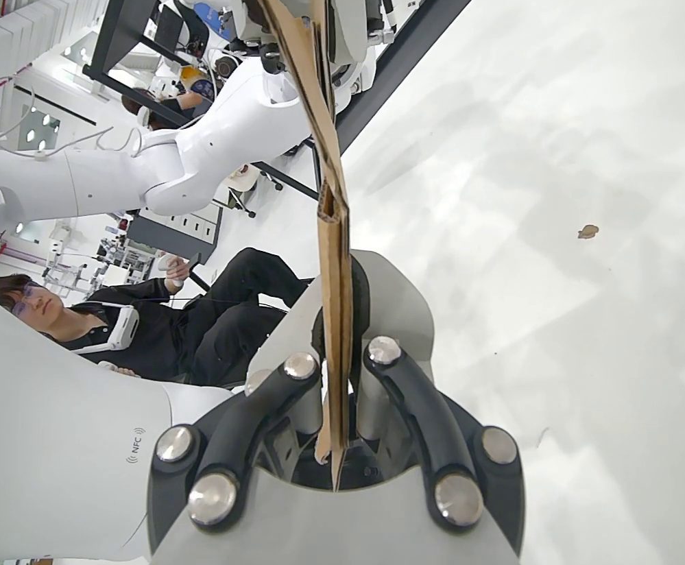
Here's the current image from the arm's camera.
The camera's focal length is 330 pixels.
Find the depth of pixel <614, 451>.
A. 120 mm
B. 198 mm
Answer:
B
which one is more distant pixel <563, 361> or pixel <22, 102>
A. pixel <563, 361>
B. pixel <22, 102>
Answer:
B
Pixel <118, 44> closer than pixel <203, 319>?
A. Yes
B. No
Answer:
A
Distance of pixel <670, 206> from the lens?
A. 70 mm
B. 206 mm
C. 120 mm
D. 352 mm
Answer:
B
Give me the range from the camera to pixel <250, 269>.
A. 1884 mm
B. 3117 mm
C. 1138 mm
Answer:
C
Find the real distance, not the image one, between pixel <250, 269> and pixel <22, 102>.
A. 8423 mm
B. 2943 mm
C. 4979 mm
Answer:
C
